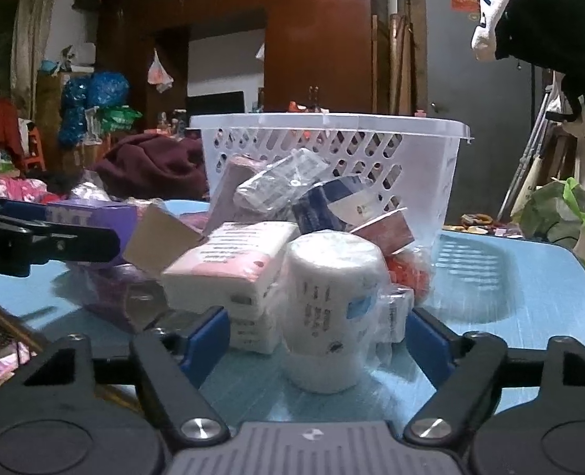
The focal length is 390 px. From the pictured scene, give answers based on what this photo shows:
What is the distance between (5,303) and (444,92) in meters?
2.748

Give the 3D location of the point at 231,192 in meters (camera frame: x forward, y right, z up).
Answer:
(0.278, -0.044, 0.032)

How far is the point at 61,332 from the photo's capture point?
216mm

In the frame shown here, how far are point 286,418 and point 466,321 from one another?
5.78 inches

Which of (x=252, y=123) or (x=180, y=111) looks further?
(x=180, y=111)

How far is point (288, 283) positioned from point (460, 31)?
279.5 cm

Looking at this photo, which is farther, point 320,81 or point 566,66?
point 320,81

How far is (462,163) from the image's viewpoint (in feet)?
8.256

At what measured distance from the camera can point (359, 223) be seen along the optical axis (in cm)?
25.7

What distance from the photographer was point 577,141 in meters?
1.232

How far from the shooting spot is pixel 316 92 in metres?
2.501

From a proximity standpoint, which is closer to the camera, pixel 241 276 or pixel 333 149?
pixel 241 276

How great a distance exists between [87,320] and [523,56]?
4.531ft

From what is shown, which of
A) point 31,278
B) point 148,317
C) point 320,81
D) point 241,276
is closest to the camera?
point 241,276

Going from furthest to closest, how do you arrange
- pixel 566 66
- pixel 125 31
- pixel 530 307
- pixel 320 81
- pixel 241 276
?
pixel 125 31, pixel 320 81, pixel 566 66, pixel 530 307, pixel 241 276

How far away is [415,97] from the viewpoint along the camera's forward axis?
2.616 meters

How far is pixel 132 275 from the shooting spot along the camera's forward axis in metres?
0.225

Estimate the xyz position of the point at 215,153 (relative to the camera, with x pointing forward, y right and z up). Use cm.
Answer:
(40.0, -8.1, 8.7)

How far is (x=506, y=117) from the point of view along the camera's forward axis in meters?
2.315

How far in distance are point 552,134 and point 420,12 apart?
1532 millimetres

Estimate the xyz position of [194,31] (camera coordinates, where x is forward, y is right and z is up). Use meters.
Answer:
(3.010, -0.877, 1.775)

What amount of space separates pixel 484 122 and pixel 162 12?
8.987ft

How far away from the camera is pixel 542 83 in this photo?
7.076 feet
